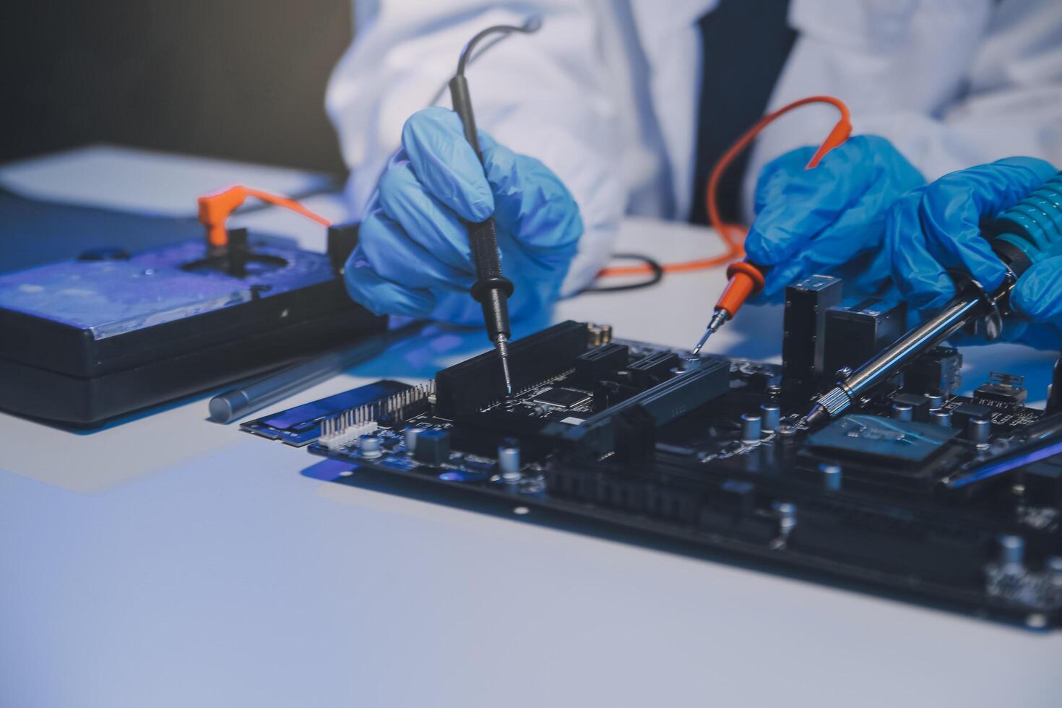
**width of the blue nitrile glove located at (x=438, y=237)? Report lengths in mm. No need to be exact. Return JSON.**
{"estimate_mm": 101}

**Identify the one closer to the camera: the black multimeter probe located at (x=485, y=230) or the black connector block located at (x=646, y=415). Return JSON.**
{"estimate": "black connector block"}

**Compute the depth of the electronic component located at (x=318, y=411) in camera coordinates. Report lengths in mm. No need to be exact. Return JSON.**
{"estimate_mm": 651}

